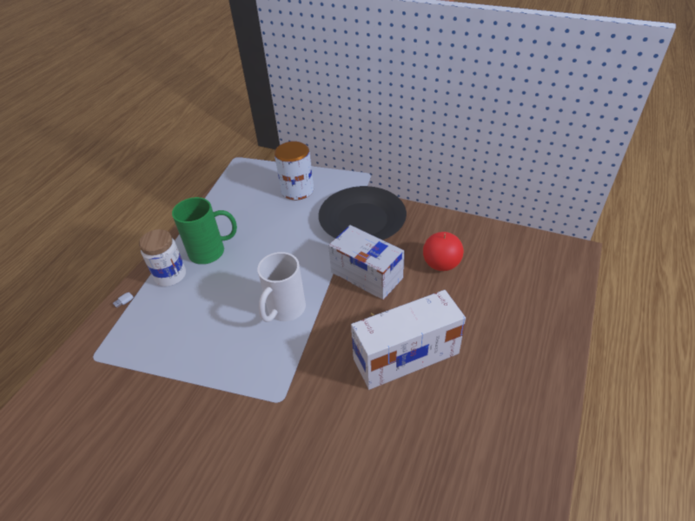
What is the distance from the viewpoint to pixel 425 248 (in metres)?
0.951

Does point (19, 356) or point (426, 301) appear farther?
point (19, 356)

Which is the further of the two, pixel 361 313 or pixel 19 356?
pixel 19 356

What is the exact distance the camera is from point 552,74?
1045 mm

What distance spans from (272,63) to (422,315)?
82.9 cm

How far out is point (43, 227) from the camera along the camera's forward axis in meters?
2.165

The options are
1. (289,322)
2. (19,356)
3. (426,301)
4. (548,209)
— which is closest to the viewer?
(426,301)

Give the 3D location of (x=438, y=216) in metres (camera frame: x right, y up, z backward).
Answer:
(0.191, 0.092, -1.082)

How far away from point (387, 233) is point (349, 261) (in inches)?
5.77

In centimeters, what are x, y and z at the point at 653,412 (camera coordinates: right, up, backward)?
(87.3, -43.2, -146.8)

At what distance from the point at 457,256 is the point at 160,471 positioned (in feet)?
1.946

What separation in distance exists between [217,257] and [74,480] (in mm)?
451

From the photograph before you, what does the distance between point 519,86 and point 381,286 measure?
544 mm

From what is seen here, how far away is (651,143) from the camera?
2.367m

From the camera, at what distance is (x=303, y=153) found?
1.075 meters

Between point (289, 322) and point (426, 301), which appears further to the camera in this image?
point (289, 322)

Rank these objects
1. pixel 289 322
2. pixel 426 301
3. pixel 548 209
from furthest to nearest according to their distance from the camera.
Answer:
pixel 548 209
pixel 289 322
pixel 426 301

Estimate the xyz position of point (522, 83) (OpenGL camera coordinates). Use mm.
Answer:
(368, 371, -1082)

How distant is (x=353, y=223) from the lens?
1074 millimetres

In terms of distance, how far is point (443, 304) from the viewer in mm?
796

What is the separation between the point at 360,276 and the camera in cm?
92.9

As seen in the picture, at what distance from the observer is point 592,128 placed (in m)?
1.088

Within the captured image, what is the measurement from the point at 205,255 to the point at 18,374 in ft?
3.578
